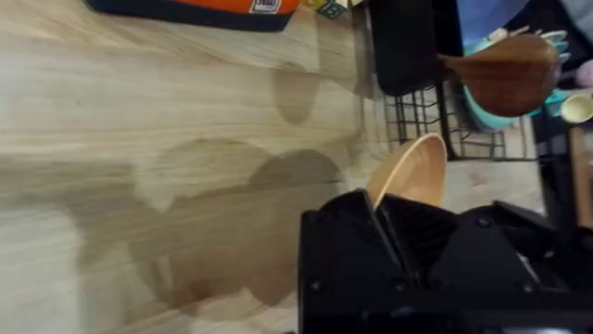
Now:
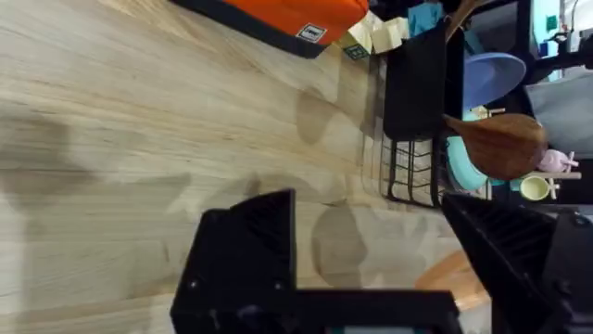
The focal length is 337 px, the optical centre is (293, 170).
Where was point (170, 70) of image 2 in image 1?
[118, 84]
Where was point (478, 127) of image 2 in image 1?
[479, 61]
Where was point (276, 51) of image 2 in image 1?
[236, 33]
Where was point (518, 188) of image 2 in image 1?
[559, 113]
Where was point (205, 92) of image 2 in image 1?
[162, 98]
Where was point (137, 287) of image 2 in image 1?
[134, 312]
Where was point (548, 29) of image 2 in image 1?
out of view
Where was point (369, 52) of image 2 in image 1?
[345, 6]
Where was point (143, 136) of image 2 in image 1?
[103, 161]
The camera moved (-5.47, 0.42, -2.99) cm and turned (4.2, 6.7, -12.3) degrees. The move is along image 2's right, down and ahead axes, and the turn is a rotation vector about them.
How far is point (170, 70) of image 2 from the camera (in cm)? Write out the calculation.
Match in image 1: (118, 84)
Lens distortion: small
With the camera's turn undone = (118, 84) rotated by (-4.2, -6.7, 12.3) degrees = (91, 64)
Parallax in x = 91 − 170 = -79 px
Pixels from centre = 91 − 293 = -202 px
Depth = (focal length × move right − pixels from centre × move ahead) / parallax = (337 × (-5.47) − (-202) × (-2.99)) / (-79) = (-1843.39 − 603.98) / (-79) = -2447.37 / (-79) = 31.0 cm
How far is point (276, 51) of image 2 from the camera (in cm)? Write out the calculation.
Match in image 1: (236, 33)
Lens distortion: small
With the camera's turn undone = (236, 33) rotated by (-4.2, -6.7, 12.3) degrees = (225, 45)
Parallax in x = 225 − 276 = -51 px
Pixels from centre = 225 − 293 = -68 px
Depth = (focal length × move right − pixels from centre × move ahead) / parallax = (337 × (-5.47) − (-68) × (-2.99)) / (-51) = (-1843.39 − 203.32) / (-51) = -2046.71 / (-51) = 40.1 cm
